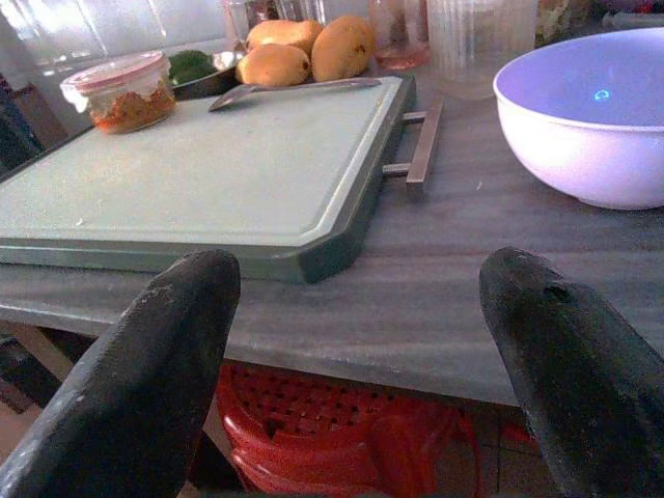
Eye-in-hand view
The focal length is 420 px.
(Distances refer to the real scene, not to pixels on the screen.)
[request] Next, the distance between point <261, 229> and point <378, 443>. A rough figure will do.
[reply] 30 centimetres
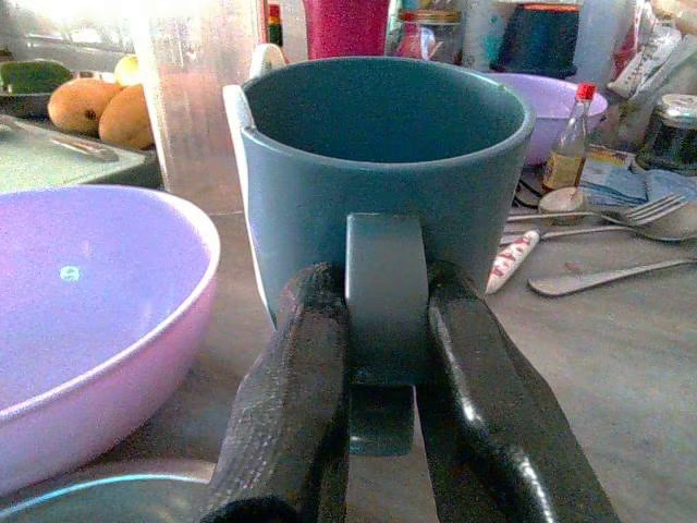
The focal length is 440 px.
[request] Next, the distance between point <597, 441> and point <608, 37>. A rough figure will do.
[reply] 44 centimetres
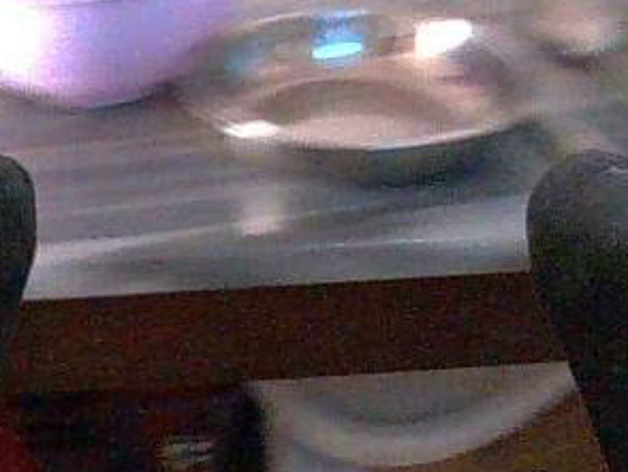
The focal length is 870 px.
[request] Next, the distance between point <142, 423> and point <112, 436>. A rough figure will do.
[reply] 4 centimetres
